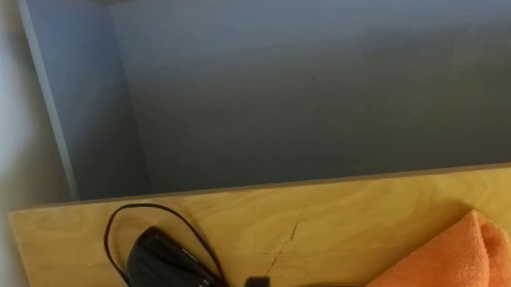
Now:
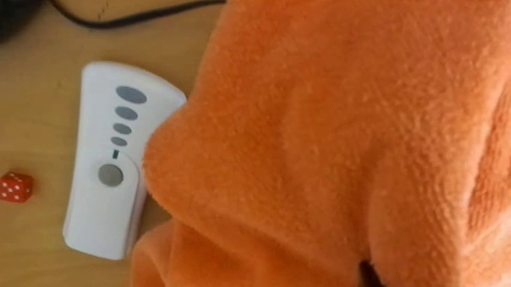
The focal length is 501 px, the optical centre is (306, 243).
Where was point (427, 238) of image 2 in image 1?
out of view
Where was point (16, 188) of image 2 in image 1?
out of view
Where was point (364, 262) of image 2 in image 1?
moved
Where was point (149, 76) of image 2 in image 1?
out of view
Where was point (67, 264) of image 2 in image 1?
out of view
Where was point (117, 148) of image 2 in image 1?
out of view
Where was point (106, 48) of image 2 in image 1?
out of view
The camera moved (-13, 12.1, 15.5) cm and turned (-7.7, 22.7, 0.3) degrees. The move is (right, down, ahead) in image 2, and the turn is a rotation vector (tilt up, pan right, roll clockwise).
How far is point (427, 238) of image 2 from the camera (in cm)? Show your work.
In image 1: out of view, so can't triangulate
Depth ~ 13.1 cm
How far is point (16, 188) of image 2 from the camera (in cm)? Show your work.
In image 1: out of view, so can't triangulate
Depth ~ 33.7 cm
